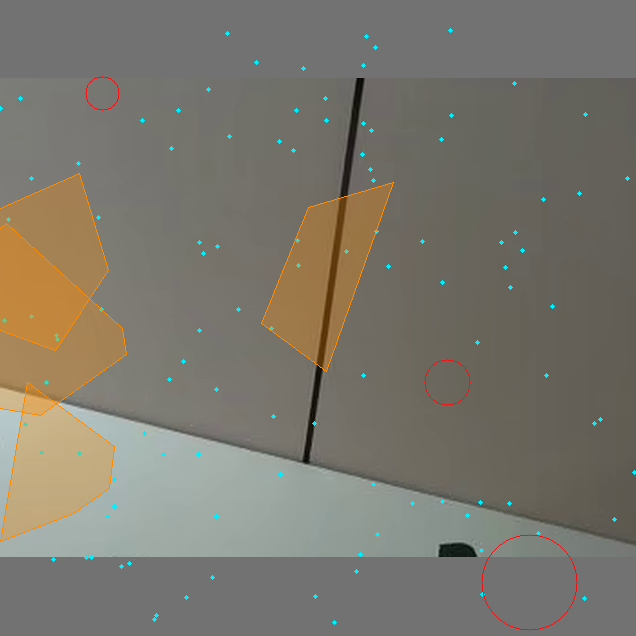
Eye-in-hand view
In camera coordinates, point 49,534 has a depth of 0.409 m.
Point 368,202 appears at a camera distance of 0.411 m.
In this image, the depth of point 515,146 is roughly 0.379 m.
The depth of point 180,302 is 0.468 m.
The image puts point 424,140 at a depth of 0.389 m.
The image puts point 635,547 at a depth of 0.468 m.
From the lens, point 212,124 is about 0.415 m away.
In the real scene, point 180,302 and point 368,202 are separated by 0.143 m, point to point.
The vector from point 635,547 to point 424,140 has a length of 0.297 m.
